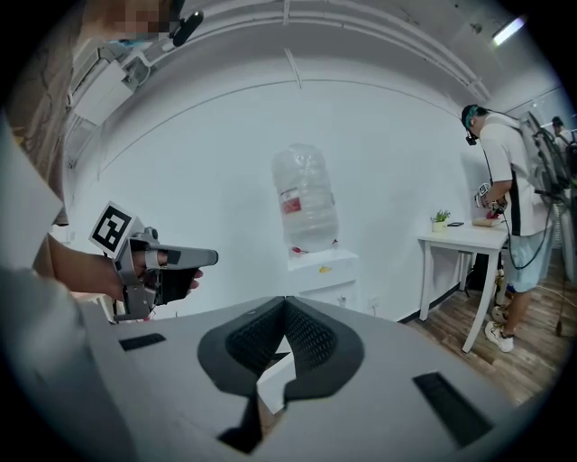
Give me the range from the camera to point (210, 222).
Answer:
79.4 centimeters
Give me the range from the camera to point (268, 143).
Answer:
79.3 centimeters
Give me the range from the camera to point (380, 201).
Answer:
80.8 centimeters
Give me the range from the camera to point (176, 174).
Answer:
78.1 centimeters
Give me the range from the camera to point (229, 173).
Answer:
79.2 centimeters
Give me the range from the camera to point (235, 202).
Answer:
79.7 centimeters
